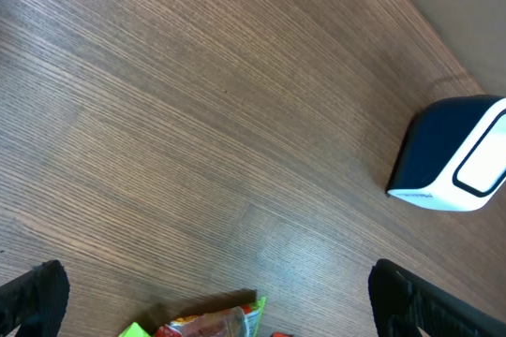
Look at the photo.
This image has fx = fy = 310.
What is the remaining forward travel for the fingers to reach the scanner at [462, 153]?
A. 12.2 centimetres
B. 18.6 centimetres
B. 18.6 centimetres
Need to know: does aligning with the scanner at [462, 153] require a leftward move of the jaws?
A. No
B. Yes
A. No
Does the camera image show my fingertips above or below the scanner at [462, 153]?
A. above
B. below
B. below
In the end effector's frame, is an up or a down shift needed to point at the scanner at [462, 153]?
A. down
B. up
A. down
